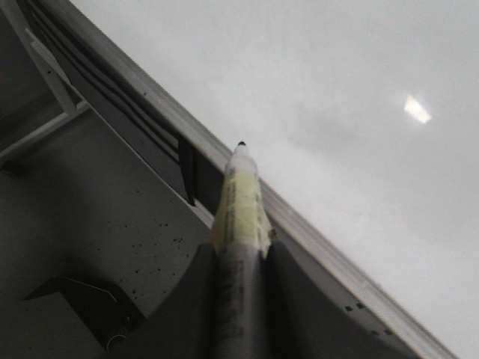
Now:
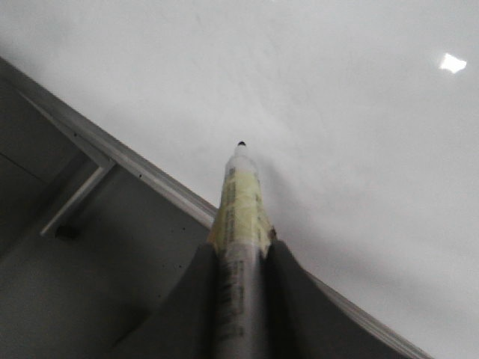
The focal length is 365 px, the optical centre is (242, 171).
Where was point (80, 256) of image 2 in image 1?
[23, 196]
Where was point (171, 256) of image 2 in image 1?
[120, 215]
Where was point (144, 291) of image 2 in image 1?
[84, 243]
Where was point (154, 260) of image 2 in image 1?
[101, 216]
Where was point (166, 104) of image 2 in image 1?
[189, 31]
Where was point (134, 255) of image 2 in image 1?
[81, 207]
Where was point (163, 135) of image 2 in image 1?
[178, 60]
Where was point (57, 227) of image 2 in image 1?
[5, 162]
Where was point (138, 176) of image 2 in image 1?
[143, 95]
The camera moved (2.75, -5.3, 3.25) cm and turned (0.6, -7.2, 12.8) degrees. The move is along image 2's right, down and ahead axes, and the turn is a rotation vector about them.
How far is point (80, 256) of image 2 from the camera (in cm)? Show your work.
Match in image 1: (23, 196)
Lens distortion: small
With the camera's turn undone = (23, 196) rotated by (-0.6, 7.2, -12.8) degrees = (91, 238)
Shift in y = 238 - 256 = -18 px
Pixels from centre = 238 - 171 = 67 px
Depth = (focal length * move down - pixels from centre * move ahead) / shift = (365 * (-5.3) - 67 * 3.25) / (-18) = (-1934.5 - 217.75) / (-18) = -2152.25 / (-18) = 119.6 cm
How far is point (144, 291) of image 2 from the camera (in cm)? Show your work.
Match in image 1: (84, 243)
Lens distortion: small
With the camera's turn undone = (84, 243) rotated by (-0.6, 7.2, -12.8) degrees = (154, 271)
Shift in y = 271 - 291 = -20 px
Pixels from centre = 271 - 171 = 100 px
Depth = (focal length * move down - pixels from centre * move ahead) / shift = (365 * (-5.3) - 100 * 3.25) / (-20) = (-1934.5 - 325) / (-20) = -2259.5 / (-20) = 113.0 cm
